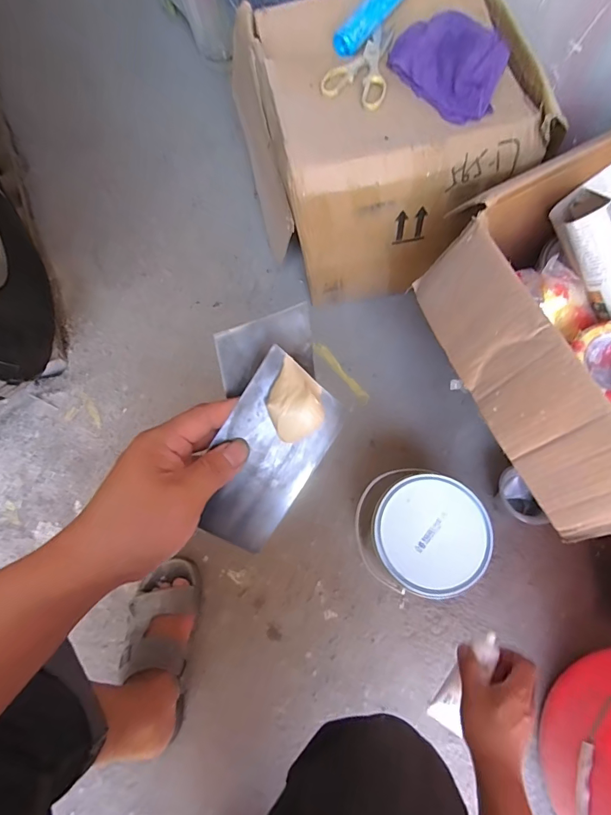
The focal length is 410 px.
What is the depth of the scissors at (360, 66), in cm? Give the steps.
Edge pixels: (378, 28), (378, 108)
Physical size across the view ≈ 12.5 cm
Size in the image = 108 - 28 = 80 px
Distance from the camera = focal length * physical size / size in the image = 410 * 12.5 / 80 = 64.1 cm
